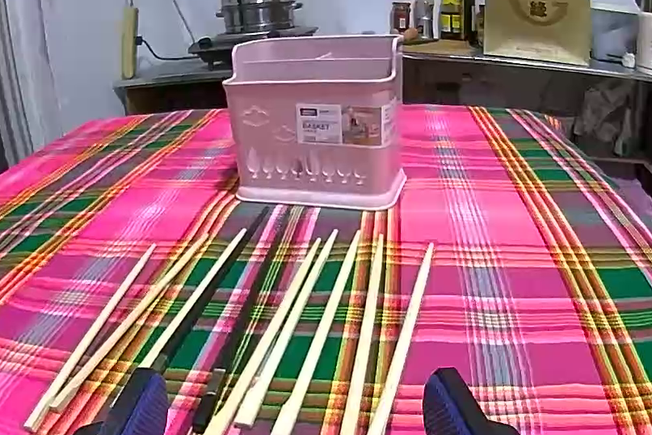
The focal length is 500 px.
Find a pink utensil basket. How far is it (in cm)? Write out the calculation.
Location: (310, 105)
Endpoints: (231, 126), (397, 120)
Apparent span = √((397 − 231)² + (126 − 120)²) = 166 px
Actual span ≈ 14.1 cm
Depth = focal length × actual span ÷ apparent span = 500 × 14.1 ÷ 166 = 42.5 cm
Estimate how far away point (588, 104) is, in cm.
132.1
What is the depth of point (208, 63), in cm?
144.0
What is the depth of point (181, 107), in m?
1.598
